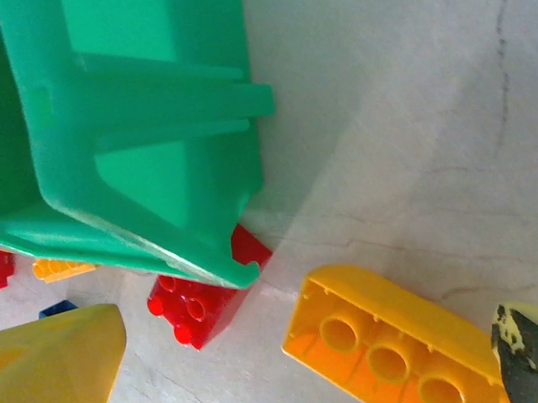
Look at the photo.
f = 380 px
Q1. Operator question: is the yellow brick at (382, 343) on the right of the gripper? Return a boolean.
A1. true

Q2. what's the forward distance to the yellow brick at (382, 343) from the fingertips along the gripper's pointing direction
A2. 0.9 cm

